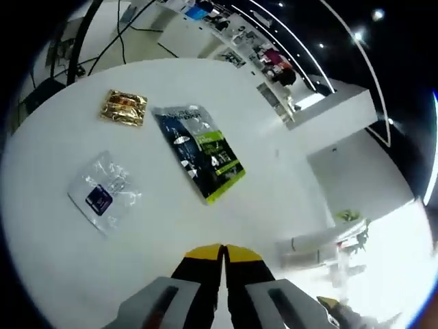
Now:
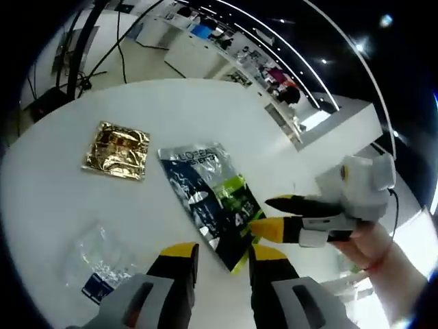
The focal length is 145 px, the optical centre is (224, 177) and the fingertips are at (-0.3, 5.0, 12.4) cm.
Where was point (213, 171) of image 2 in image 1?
[195, 125]
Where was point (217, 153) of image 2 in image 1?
[200, 113]
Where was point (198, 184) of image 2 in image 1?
[182, 132]
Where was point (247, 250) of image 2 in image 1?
[221, 187]
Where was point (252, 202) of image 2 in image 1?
[228, 152]
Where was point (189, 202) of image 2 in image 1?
[174, 142]
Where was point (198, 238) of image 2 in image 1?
[179, 168]
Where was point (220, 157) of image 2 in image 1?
[202, 116]
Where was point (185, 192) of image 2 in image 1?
[172, 135]
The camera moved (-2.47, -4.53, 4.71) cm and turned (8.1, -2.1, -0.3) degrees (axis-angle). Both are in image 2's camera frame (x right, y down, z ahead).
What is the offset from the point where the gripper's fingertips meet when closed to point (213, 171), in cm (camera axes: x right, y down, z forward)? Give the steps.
Same point in image 1: (195, 125)
Lens distortion: too large to triangulate
Depth by eye ≈ 19.0 cm
Right of the camera = (x − centre x) × depth ÷ focal length = (213 − 224) × 19.0 ÷ 145 = -1.4 cm
Down from the camera = (y − centre y) × depth ÷ focal length = (171 − 177) × 19.0 ÷ 145 = -0.8 cm
Offset = (right, down, depth) − fingertips = (-1.4, -0.8, 19.0) − (-0.3, 5.0, 12.4) = (-1.1, -5.8, 6.6) cm
Between the fingers? no
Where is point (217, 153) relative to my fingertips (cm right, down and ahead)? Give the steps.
Same point in image 1: (200, 113)
Lens distortion: too large to triangulate
Depth by eye ≈ 21.5 cm
Right of the camera = (x − centre x) × depth ÷ focal length = (217 − 224) × 21.5 ÷ 145 = -1.0 cm
Down from the camera = (y − centre y) × depth ÷ focal length = (153 − 177) × 21.5 ÷ 145 = -3.6 cm
Offset = (right, down, depth) − fingertips = (-1.0, -3.6, 21.5) − (-0.3, 5.0, 12.4) = (-0.7, -8.6, 9.1) cm
Between the fingers? no
